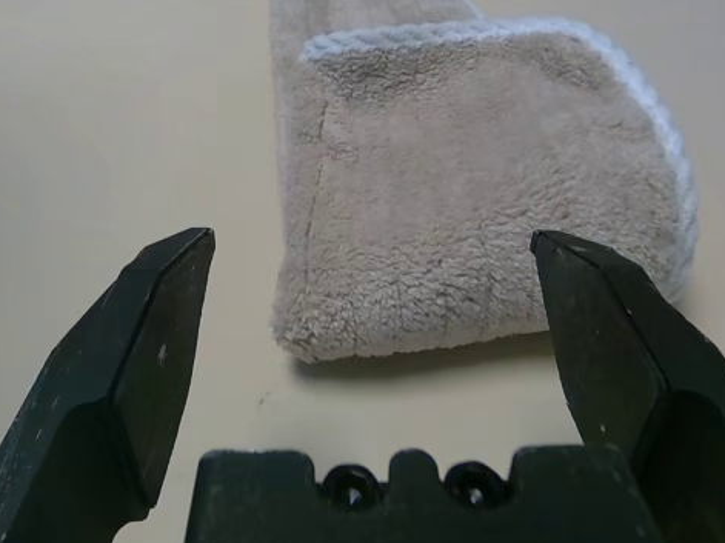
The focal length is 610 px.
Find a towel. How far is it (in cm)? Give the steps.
Location: (447, 133)
Edge pixels: (276, 112), (666, 108)
Size in the image = √((666 − 276)² + (112 − 108)²) = 390 px
Real size ≈ 13.6 cm
Distance from the camera = focal length × real size ÷ size in the image = 610 × 13.6 ÷ 390 = 21.3 cm
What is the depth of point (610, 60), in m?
0.207
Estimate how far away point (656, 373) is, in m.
0.078
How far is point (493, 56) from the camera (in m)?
0.229
